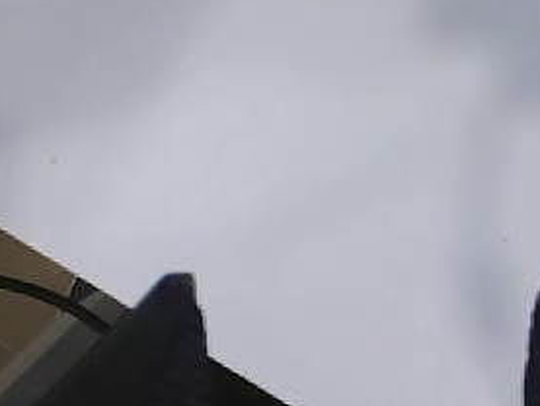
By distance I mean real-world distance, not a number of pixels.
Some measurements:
distance from pixel <270, 120> to pixel <96, 96>?

72 millimetres.

distance from pixel <266, 20> to pixel <486, 159>?

97 millimetres.

distance from pixel <75, 127> to pixel <412, 219>?

138 millimetres.

Pixel <117, 168> is how far from the camera?

376 millimetres.

Give me the depth of pixel <486, 159>.

328 millimetres.

